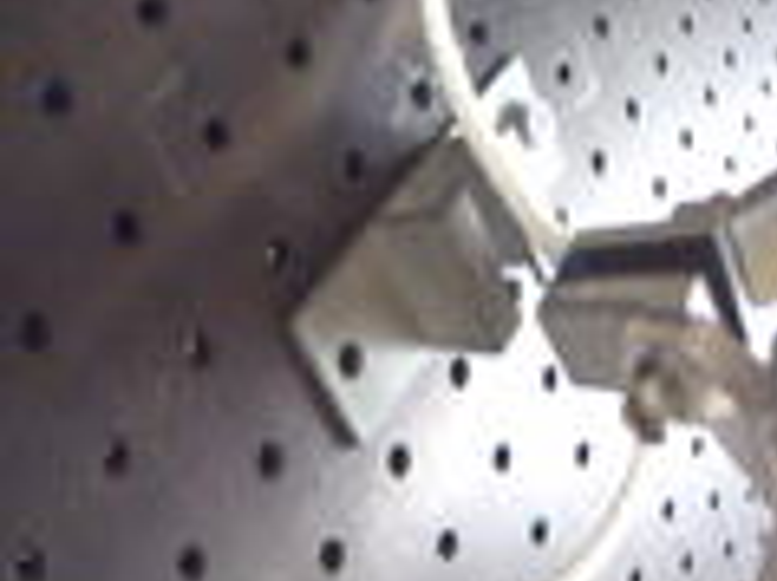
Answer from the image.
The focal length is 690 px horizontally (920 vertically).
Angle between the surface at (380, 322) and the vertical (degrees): 90 degrees
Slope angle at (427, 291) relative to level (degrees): 88 degrees
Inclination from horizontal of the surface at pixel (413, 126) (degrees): 0 degrees
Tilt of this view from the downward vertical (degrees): 34 degrees
